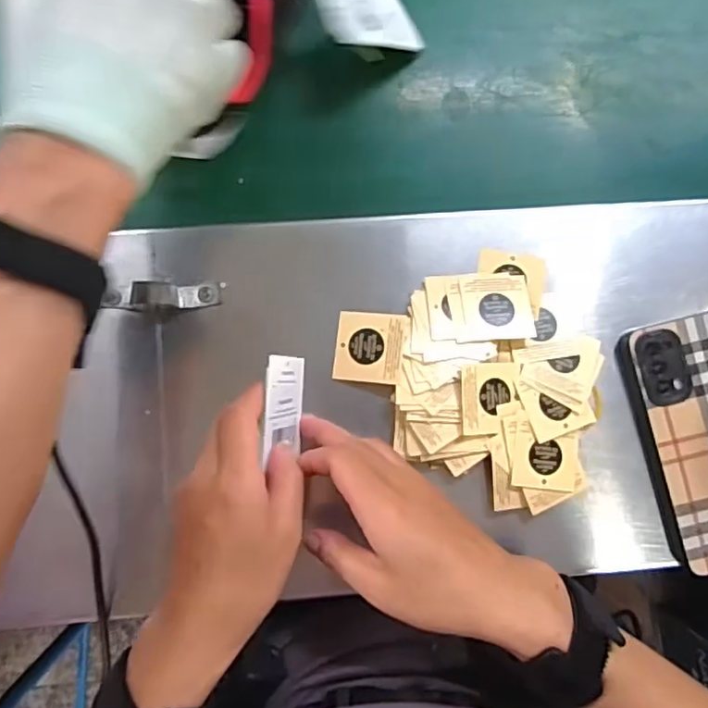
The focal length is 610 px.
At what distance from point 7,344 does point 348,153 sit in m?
0.261

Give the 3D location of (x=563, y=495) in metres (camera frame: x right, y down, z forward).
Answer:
(0.133, 0.090, 0.383)

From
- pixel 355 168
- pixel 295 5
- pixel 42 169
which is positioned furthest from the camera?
pixel 355 168

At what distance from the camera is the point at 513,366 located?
1.272ft

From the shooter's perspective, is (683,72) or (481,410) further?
(683,72)

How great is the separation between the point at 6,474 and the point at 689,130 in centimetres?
47.9

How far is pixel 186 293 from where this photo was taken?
0.388 m

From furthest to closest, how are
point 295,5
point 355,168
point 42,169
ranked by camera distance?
1. point 355,168
2. point 295,5
3. point 42,169

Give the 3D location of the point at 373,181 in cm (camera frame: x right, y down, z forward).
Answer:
(1.4, -12.1, 42.7)

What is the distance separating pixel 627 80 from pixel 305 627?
1.437 feet

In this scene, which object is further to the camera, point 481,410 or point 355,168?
point 355,168

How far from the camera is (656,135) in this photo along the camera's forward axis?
43.4 centimetres

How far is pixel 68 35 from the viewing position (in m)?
0.273

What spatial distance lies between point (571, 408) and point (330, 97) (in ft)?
0.857

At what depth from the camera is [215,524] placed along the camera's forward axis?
29.4 centimetres

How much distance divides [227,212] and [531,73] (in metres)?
0.245

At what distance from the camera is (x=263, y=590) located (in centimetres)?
30.2

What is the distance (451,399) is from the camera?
37.6 centimetres

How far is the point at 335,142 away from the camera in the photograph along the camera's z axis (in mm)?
421

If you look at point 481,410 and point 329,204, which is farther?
point 329,204

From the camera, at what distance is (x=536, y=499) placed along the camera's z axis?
1.246 ft

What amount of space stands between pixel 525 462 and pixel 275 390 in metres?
0.162

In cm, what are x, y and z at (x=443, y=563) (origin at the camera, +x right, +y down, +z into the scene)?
(4.4, 10.2, 29.8)
